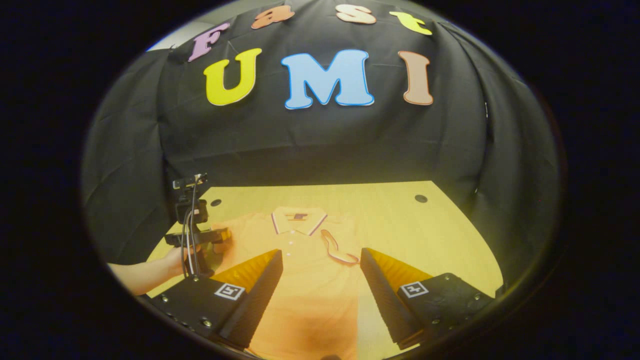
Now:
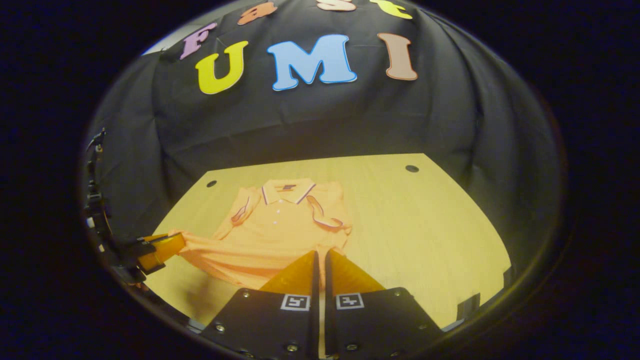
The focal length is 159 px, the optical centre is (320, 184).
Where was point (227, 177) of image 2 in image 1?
[233, 197]
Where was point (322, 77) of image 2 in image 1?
[338, 98]
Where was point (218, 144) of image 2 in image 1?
[223, 160]
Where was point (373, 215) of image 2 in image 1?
[384, 249]
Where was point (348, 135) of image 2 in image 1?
[359, 161]
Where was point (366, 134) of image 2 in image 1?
[378, 161]
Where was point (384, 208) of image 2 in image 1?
[394, 242]
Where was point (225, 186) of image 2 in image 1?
[231, 207]
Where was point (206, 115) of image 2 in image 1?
[212, 127]
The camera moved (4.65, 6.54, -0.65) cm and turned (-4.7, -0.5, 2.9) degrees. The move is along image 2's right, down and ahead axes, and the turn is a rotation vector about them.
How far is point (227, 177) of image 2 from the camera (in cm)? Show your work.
Same point in image 1: (233, 197)
Lens distortion: too large to triangulate
Estimated depth ≈ 62.9 cm
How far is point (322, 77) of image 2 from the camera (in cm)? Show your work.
Same point in image 1: (338, 98)
Lens distortion: too large to triangulate
Estimated depth ≈ 49.9 cm
